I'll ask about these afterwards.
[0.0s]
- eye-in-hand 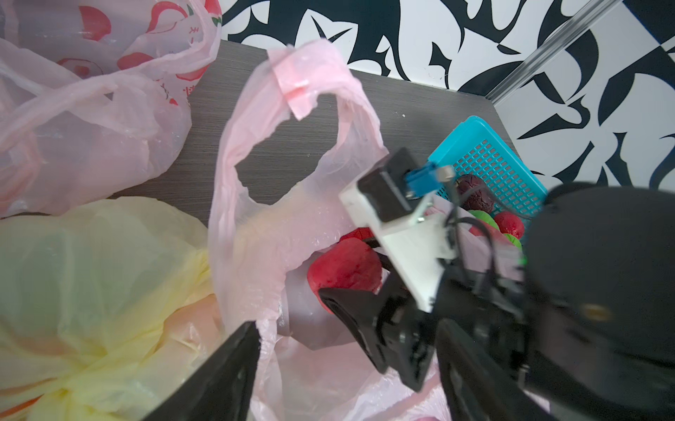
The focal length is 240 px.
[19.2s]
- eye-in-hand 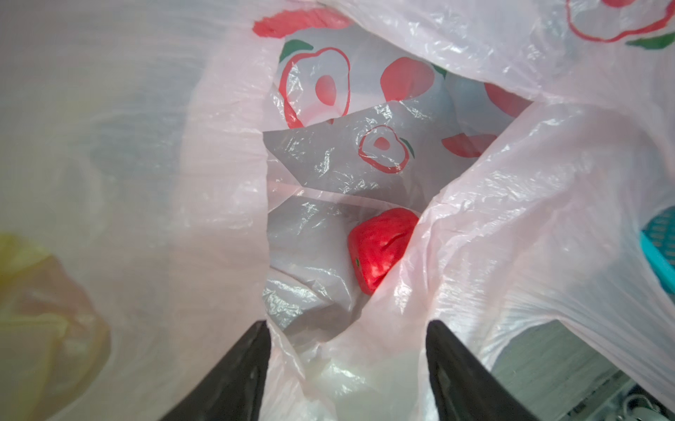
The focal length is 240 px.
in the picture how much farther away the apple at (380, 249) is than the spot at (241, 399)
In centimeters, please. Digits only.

11.6

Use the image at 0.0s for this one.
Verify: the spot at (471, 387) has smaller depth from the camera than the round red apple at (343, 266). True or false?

True.

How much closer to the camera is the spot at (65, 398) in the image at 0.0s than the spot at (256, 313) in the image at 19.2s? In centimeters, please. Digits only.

7.5

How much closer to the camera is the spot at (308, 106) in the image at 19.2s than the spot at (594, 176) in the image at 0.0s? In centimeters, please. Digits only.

34.8

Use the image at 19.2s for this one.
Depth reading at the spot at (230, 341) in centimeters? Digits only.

18.0

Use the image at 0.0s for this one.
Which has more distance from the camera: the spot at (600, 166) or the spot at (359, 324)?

spot at (600, 166)

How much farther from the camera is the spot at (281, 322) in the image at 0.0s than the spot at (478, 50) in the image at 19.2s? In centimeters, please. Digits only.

15.2

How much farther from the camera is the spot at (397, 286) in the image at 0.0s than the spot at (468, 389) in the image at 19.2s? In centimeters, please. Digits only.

9.0

